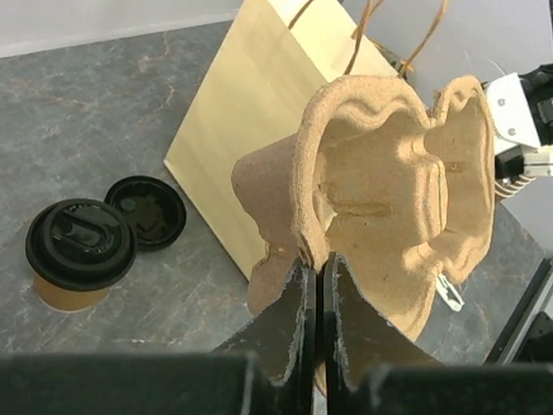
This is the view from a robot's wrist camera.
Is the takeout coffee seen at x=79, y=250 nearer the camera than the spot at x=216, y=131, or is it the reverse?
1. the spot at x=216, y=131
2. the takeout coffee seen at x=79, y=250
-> 2.
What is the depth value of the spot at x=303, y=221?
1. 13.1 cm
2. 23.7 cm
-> 1.
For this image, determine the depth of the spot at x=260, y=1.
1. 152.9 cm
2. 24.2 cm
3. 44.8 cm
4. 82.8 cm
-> 3.
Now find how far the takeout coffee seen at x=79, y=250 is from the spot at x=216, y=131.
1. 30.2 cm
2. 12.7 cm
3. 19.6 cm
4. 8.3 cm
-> 3.
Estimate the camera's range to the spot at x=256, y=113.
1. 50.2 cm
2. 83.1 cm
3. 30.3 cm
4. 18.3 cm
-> 1.
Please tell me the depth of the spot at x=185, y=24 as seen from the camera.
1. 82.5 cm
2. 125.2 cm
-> 1.
